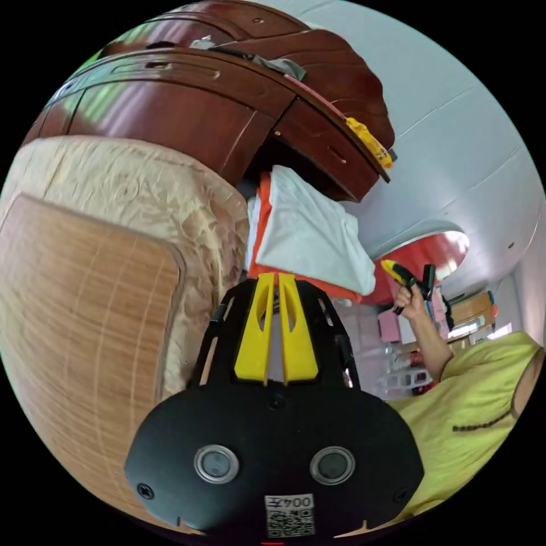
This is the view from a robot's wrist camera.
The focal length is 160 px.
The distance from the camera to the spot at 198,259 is 14.1 inches.
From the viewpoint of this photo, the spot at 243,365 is 2.5 inches away.
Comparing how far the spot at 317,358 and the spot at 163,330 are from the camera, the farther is the spot at 163,330.
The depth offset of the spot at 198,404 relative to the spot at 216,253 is -13.2 inches.
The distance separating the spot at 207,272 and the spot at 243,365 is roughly 13.7 inches.
